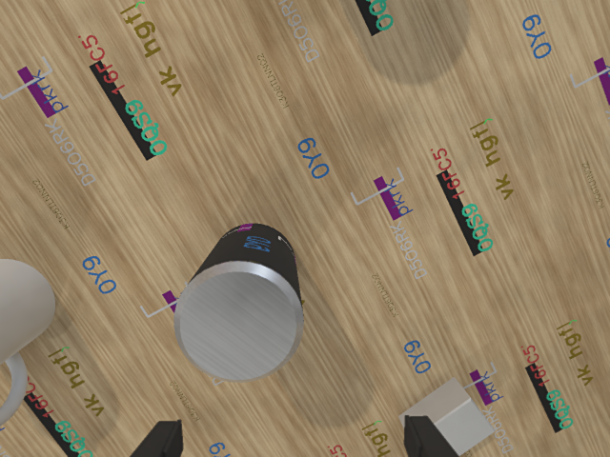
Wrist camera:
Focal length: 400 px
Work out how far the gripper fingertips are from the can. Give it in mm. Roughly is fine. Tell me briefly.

The fingertips are 70 millimetres from the can.

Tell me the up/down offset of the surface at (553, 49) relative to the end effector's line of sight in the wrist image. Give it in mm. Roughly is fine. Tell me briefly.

The surface at (553, 49) is 177 millimetres up.

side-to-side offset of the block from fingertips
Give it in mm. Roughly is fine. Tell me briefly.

It's 125 millimetres right.

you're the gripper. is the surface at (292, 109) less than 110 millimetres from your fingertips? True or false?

false

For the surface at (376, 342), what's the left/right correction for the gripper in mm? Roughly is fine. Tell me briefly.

Best guess: 68 millimetres right.

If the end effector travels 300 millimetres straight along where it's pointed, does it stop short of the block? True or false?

false

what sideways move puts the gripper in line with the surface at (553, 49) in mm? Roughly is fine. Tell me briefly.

Close to 196 millimetres right.

